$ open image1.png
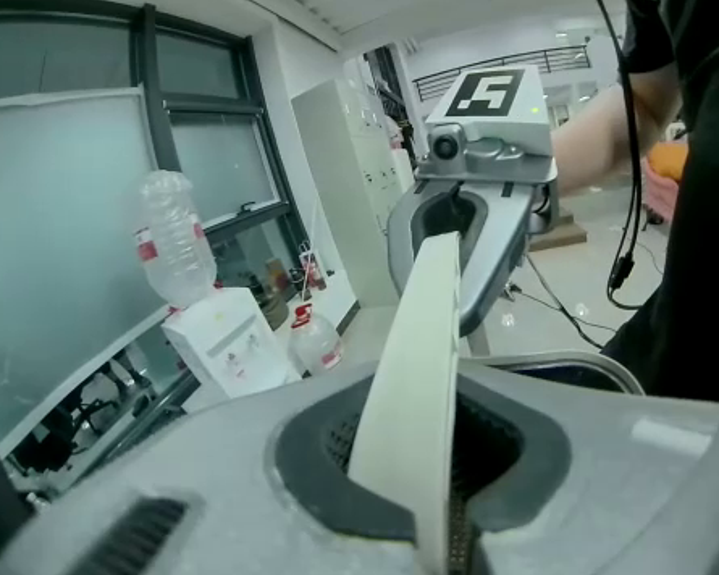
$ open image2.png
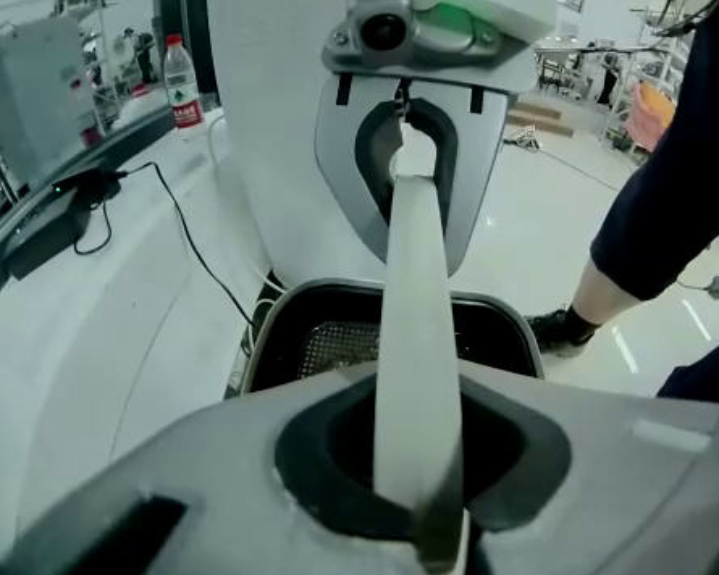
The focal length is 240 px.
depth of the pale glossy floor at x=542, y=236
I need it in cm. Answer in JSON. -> {"value_cm": 75}
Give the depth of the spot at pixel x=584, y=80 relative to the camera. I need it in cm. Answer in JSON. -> {"value_cm": 229}
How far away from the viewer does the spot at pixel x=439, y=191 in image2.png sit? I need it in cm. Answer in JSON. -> {"value_cm": 10}
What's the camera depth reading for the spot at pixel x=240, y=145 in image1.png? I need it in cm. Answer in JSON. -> {"value_cm": 163}
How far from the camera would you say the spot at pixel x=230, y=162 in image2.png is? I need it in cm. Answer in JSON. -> {"value_cm": 38}
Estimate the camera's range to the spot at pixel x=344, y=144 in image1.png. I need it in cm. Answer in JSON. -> {"value_cm": 159}
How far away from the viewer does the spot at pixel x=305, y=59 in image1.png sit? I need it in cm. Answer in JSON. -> {"value_cm": 171}
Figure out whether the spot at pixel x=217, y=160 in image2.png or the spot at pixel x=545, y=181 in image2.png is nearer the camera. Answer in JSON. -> {"value": "spot at pixel x=217, y=160 in image2.png"}
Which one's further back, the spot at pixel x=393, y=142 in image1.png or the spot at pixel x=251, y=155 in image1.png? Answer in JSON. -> {"value": "spot at pixel x=393, y=142 in image1.png"}
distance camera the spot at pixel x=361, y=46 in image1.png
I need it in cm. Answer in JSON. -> {"value_cm": 210}
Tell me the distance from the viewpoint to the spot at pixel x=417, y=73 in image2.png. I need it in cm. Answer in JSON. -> {"value_cm": 8}
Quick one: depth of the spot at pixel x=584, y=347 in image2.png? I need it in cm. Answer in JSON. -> {"value_cm": 44}
